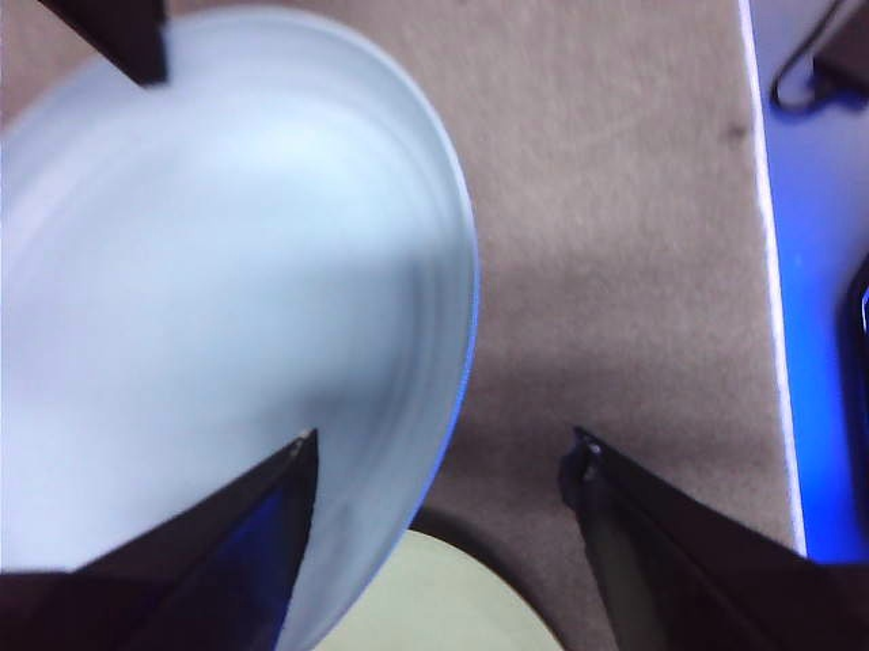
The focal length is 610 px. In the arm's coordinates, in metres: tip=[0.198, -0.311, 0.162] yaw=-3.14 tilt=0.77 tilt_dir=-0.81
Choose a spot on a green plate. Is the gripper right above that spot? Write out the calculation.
Green plate: at (448, 602)
Spot straight below the gripper: (661, 454)
Error right in the picture ≈ -0.101 m
Error up in the picture ≈ -0.069 m
Picture right, in the arm's axes = (cos(yaw), sin(yaw)) = (cos(-3.14), sin(-3.14)) = (-1.000, -0.002)
Picture up, in the arm's axes = (-sin(yaw), cos(yaw)) = (0.002, -1.000)
Move = error right × picture right + error up × picture up = -0.101 × (-1.000, -0.002) + (-0.069) × (0.002, -1.000) = (0.101, 0.069) m
New position = tip + move = (0.198, -0.311) + (0.101, 0.069) = (0.299, -0.242) m
Distance to move = √(0.101² + 0.069²) = 0.122 m
Lined up (within 0.02 m)? 0.122 ≥ 0.02, so no
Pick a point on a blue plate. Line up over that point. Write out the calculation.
Blue plate: at (202, 271)
Spot straight below the gripper: (661, 454)
Error right in the picture ≈ -0.119 m
Error up in the picture ≈ 0.065 m
Picture right, in the arm's axes = (cos(yaw), sin(yaw)) = (cos(-3.14), sin(-3.14)) = (-1.000, -0.002)
Picture up, in the arm's axes = (-sin(yaw), cos(yaw)) = (0.002, -1.000)
Move = error right × picture right + error up × picture up = -0.119 × (-1.000, -0.002) + 0.065 × (0.002, -1.000) = (0.119, -0.065) m
New position = tip + move = (0.198, -0.311) + (0.119, -0.065) = (0.317, -0.376) m
Distance to move = √(0.119² + (-0.065)²) = 0.136 m
Lined up before moving (within 0.02 m)? 0.136 ≥ 0.02, so no
